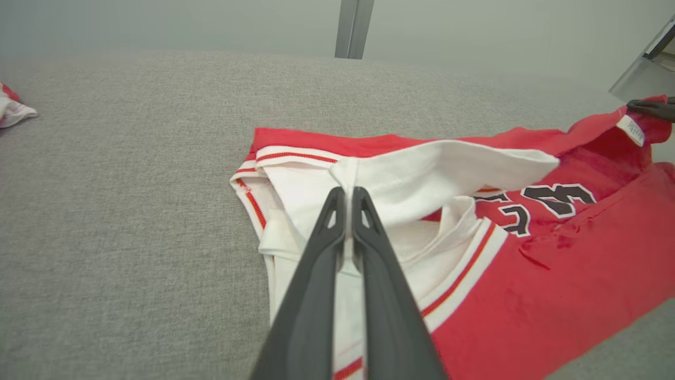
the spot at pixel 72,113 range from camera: 7.9 in.
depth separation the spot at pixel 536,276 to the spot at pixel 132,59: 5.1 in.
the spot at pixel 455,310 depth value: 5.2 in.
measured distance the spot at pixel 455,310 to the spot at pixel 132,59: 15.2 in.
